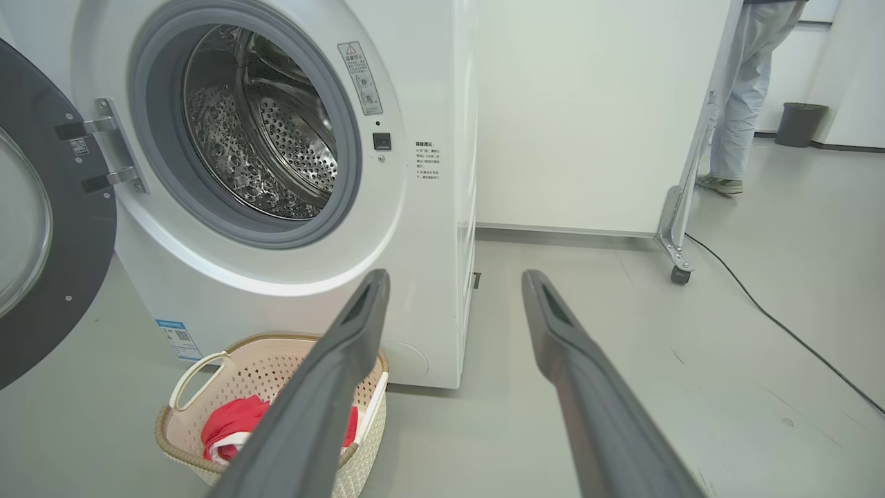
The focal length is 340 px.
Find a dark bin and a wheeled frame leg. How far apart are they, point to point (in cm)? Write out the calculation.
Dark bin: at (803, 115), depth: about 211.9 cm
Wheeled frame leg: at (683, 267), depth: about 86.6 cm
Difference across the image: about 203.4 cm
Depth difference = 211.9 - 86.6 = 125.3 cm
Total distance = sqrt(difference across the image^2 + depth difference^2) = sqrt(203.4^2 + 125.3^2) = 238.9 cm
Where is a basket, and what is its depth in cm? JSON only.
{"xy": [263, 360], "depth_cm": 56.0}
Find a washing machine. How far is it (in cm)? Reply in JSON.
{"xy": [238, 135], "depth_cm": 71.3}
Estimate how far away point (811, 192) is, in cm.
145.8
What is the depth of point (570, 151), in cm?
91.2
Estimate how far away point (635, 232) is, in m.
1.005
